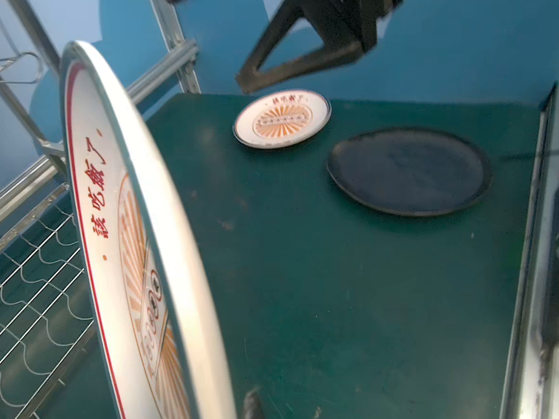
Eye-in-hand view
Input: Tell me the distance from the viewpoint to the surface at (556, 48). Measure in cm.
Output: The distance between the camera and the surface at (556, 48) comes out to 53 centimeters.
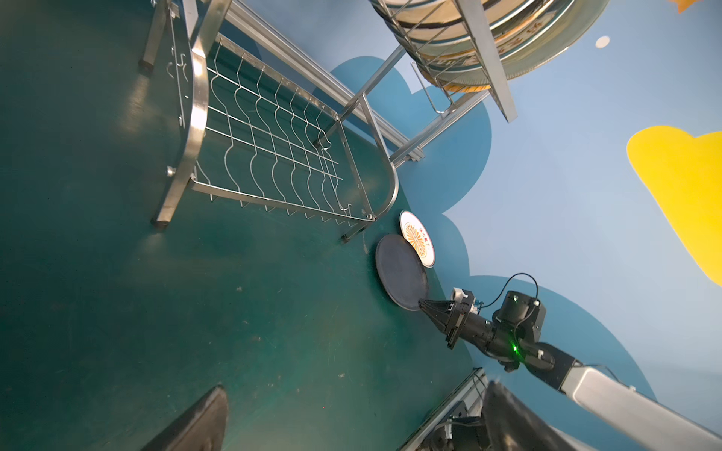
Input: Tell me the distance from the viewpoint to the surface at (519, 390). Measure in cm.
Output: The distance between the camera and the surface at (519, 390) comes out to 70 centimeters.
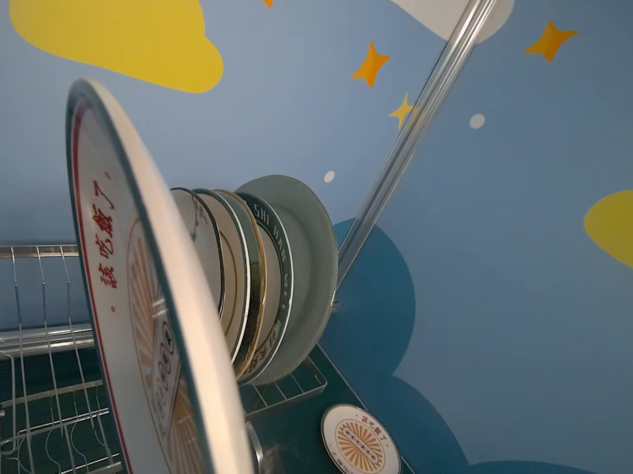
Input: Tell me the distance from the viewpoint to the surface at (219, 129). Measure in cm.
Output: The distance between the camera and the surface at (219, 129) comes out to 54 centimeters.
